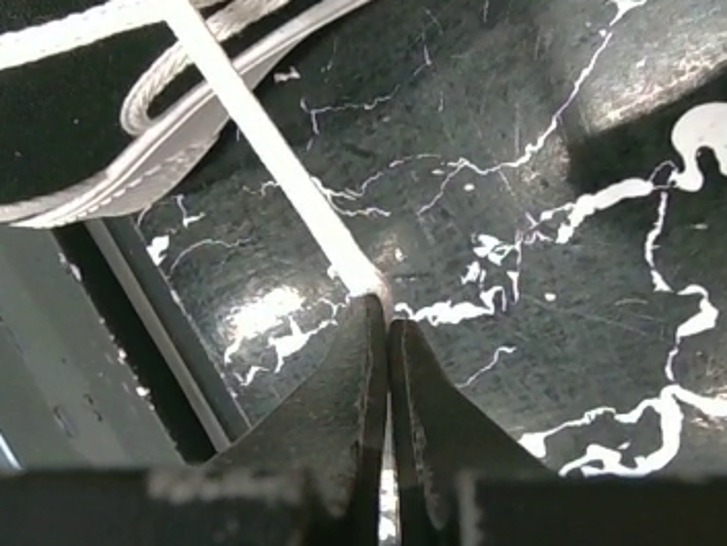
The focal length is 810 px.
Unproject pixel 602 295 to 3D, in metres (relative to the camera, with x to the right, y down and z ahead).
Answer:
(0.054, 0.005, 0.179)

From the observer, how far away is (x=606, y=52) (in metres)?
0.158

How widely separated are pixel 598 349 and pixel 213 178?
0.397ft

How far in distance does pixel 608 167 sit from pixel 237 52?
0.080 meters

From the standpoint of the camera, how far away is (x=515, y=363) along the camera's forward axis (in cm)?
20.1

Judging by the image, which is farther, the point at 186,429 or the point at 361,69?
the point at 186,429

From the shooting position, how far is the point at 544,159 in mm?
175

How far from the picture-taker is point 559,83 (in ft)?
0.545

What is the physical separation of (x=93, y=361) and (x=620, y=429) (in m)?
0.204

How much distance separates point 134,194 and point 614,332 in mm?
131

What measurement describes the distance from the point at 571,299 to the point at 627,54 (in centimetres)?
5.7

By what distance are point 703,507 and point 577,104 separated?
0.143 metres

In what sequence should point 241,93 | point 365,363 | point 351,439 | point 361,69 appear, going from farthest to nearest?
point 361,69, point 241,93, point 365,363, point 351,439

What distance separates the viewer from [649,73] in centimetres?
15.5

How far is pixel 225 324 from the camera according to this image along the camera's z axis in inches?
10.31

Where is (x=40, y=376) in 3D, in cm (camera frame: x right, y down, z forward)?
(-13.3, 4.2, 34.0)

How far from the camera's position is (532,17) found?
0.164 meters

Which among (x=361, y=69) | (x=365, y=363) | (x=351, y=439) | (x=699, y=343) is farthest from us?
(x=361, y=69)

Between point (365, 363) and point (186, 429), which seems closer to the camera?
point (365, 363)

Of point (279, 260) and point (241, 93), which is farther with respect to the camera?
point (279, 260)

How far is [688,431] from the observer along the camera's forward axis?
0.591ft

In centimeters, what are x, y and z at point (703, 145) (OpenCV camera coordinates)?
(6.7, -2.5, 15.4)

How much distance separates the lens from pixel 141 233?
10.61 inches
